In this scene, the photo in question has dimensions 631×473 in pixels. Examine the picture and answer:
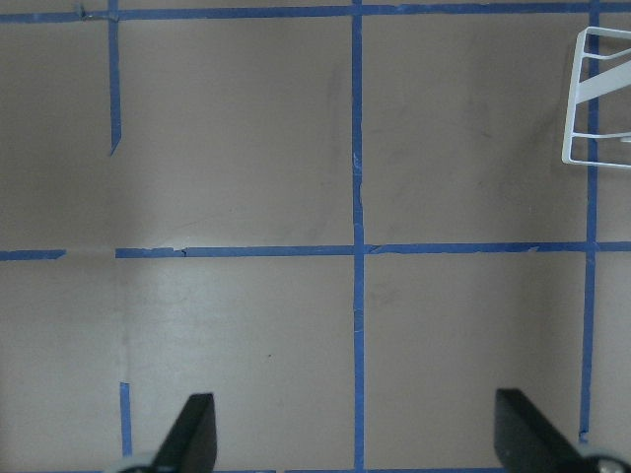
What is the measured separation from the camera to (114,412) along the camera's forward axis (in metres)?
0.485

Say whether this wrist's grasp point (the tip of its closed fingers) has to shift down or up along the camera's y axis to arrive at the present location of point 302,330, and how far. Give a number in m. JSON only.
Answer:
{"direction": "down", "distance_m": 0.040}

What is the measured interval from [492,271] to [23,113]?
505 millimetres

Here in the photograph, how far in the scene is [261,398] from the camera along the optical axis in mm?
483

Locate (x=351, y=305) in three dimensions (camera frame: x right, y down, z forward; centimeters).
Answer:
(3.5, 7.2, 47.5)

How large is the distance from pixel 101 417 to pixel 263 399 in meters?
0.174

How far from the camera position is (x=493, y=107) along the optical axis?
460 millimetres

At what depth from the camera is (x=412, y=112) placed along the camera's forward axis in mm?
461

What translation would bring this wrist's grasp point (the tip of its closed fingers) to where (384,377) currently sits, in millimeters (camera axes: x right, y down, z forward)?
(58, 91, 320)

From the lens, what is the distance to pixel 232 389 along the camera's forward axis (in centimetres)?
48.2

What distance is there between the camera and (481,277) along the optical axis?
472 mm

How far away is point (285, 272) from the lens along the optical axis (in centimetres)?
47.3

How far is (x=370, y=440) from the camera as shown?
0.485 m

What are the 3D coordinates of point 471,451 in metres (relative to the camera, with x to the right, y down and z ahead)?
(0.164, 0.229, 0.485)

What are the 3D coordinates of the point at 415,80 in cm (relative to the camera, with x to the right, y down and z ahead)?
(9.8, -15.6, 45.9)

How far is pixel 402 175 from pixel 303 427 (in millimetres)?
283

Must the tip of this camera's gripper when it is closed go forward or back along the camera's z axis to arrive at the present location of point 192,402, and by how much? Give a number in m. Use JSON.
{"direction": "back", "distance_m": 0.022}

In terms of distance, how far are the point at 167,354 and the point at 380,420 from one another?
0.769 ft

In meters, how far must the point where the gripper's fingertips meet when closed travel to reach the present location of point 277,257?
0.319

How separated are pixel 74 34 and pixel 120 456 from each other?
17.33 inches

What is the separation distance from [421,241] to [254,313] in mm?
187

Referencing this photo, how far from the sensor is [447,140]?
46.2cm
